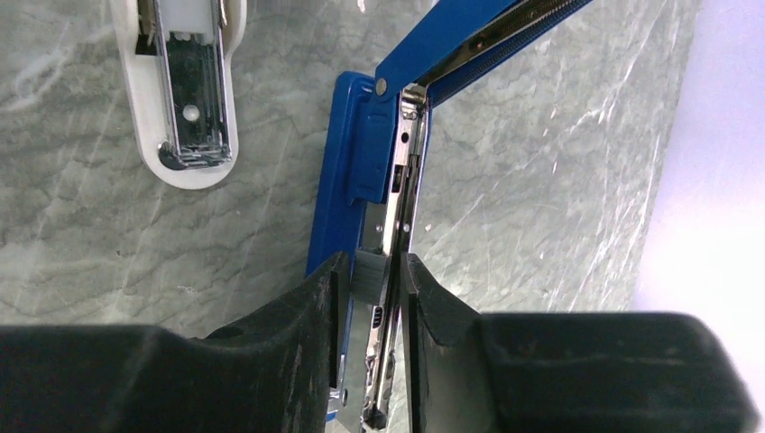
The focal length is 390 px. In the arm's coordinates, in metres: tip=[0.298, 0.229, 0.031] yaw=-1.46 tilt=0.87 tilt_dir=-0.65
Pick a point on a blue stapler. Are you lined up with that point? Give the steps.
Blue stapler: at (468, 35)
Spot straight below the gripper: (374, 263)
Offset right in the image ≈ 0.012 m
Offset up in the image ≈ 0.077 m
Image right, in the arm's axes = (cos(yaw), sin(yaw)) = (cos(-1.46), sin(-1.46)) = (0.111, -0.994)
Image up, in the arm's axes = (-sin(yaw), cos(yaw)) = (0.994, 0.111)
Move = offset right · image right + offset up · image up = 0.012 · (0.111, -0.994) + 0.077 · (0.994, 0.111) = (0.078, -0.003) m
New position = tip + move = (0.298, 0.229) + (0.078, -0.003) = (0.376, 0.226) m
Length of the move = √(0.078² + (-0.003)²) = 0.078 m
Lined up (within 0.02 m)? 0.078 ≥ 0.02, so no
